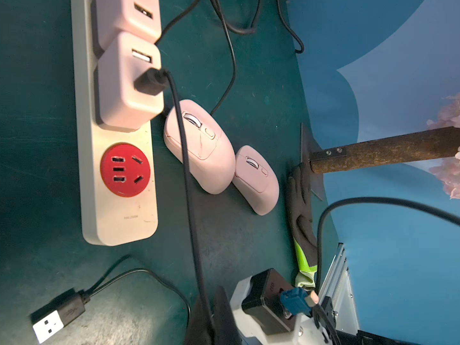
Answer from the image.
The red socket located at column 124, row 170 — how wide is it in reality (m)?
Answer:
Roughly 0.032 m.
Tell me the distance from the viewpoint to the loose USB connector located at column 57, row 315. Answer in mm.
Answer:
Roughly 134 mm.
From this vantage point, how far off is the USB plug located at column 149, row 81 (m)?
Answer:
Roughly 0.111 m.
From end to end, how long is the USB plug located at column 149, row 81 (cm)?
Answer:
Roughly 1.8 cm.
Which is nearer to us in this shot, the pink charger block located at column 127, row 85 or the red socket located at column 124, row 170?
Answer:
The pink charger block.
